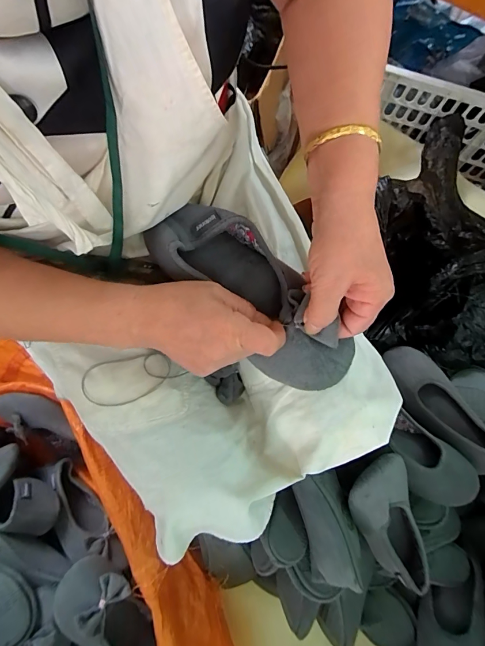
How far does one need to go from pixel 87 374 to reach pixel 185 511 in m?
0.159

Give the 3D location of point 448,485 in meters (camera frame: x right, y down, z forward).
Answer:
(0.301, 0.238, 0.511)

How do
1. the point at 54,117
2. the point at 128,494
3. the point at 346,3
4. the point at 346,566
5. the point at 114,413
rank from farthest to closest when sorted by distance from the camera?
the point at 128,494, the point at 346,566, the point at 114,413, the point at 346,3, the point at 54,117

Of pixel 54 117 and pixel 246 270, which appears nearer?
pixel 54 117

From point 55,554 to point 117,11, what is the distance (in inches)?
29.31

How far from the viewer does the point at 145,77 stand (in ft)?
0.625

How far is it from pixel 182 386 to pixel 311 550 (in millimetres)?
314

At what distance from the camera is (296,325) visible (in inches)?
12.21

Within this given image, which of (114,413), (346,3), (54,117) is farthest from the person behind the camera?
(114,413)

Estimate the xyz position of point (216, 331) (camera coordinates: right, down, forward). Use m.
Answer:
(-0.021, 0.007, 0.278)

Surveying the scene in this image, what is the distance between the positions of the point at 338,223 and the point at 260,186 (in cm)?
17.7

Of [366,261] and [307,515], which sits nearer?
[366,261]

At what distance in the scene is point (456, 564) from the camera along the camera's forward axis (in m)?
0.618

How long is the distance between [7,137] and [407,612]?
87.7cm

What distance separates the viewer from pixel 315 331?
0.968 ft

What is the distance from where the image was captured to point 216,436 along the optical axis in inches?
13.62

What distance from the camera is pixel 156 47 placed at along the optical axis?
0.592 ft

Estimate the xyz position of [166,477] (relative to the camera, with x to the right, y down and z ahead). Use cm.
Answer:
(-7.1, 14.4, 32.6)

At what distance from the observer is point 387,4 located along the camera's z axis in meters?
0.264

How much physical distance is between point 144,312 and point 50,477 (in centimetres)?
55.7

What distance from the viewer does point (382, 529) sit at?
477 millimetres

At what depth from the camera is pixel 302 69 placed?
0.280 m

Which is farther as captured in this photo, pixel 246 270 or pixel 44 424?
pixel 44 424
